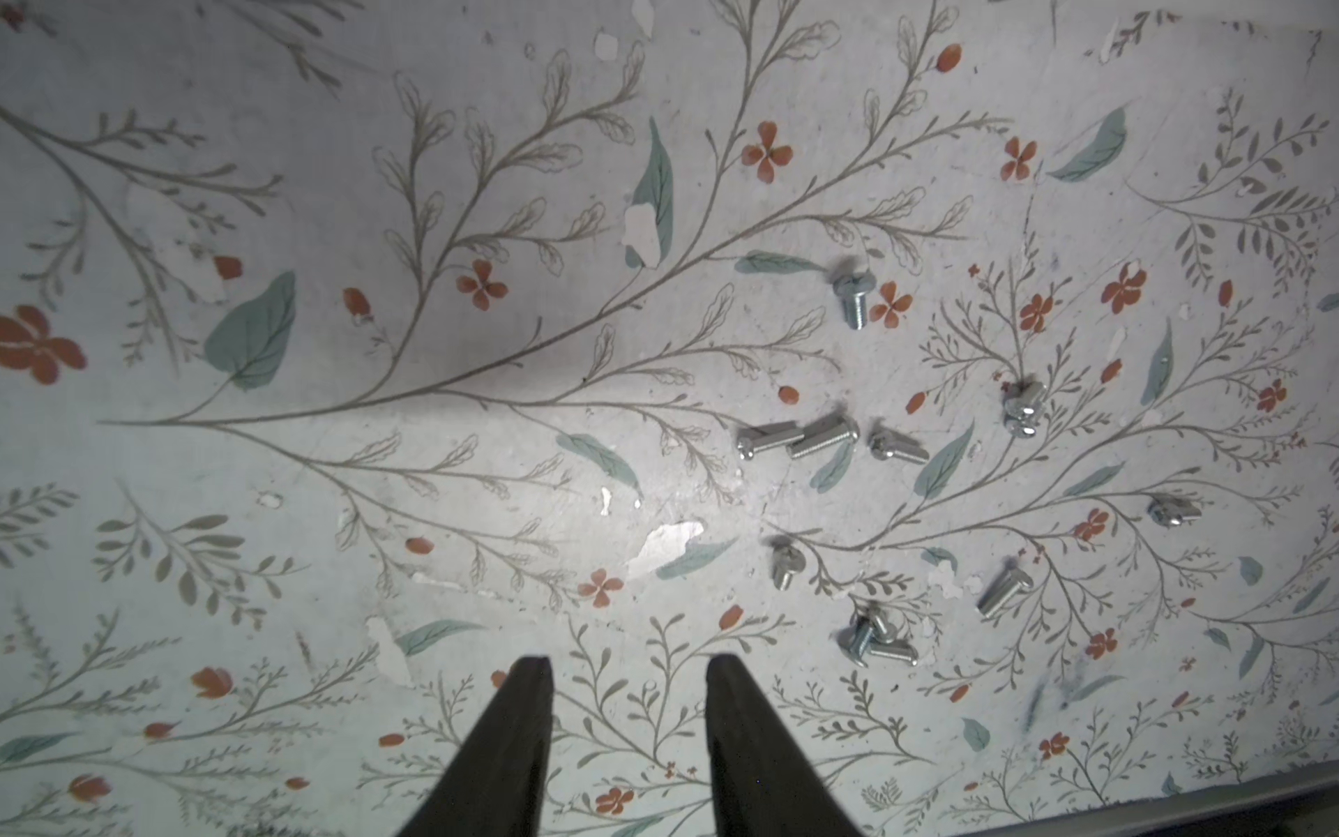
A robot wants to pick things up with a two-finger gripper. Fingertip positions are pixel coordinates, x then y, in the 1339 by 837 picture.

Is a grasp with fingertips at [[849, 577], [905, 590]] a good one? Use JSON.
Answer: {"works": false, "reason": "misses"}

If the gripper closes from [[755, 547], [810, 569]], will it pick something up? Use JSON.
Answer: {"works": true}

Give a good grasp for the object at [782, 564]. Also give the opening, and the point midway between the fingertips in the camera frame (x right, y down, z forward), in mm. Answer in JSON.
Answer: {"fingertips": [[747, 550], [813, 575]], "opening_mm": 31, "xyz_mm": [52, 50, 172]}

